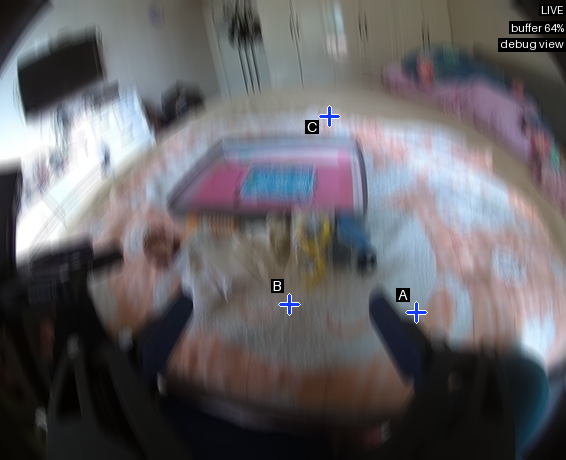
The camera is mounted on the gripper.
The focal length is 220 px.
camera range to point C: 0.543 m
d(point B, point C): 0.540 m
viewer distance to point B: 0.205 m
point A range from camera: 0.174 m
